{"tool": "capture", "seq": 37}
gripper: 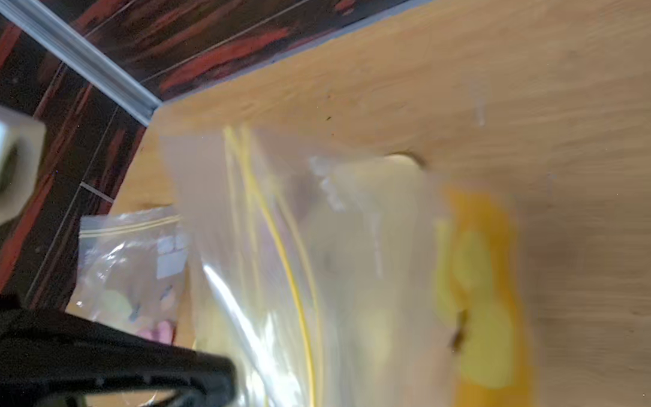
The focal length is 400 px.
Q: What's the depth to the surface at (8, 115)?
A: 0.116m.
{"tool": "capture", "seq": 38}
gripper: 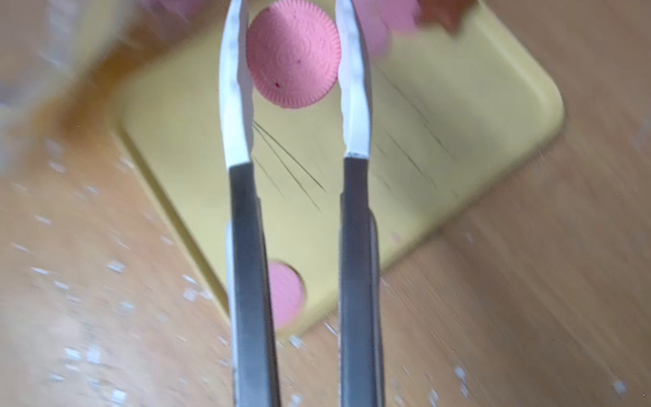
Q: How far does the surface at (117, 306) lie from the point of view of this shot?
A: 0.271m.
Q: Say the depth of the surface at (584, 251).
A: 0.311m.
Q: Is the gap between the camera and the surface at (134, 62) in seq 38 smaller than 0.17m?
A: Nope.
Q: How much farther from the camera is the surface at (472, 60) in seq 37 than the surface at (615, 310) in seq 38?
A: 0.080m.
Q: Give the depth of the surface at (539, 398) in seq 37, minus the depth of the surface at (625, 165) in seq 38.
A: -0.111m.
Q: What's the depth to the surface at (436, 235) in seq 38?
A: 0.305m.
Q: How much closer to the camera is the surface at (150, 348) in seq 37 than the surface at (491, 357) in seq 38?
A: 0.134m.
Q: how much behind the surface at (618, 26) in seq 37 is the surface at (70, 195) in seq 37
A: 0.408m.
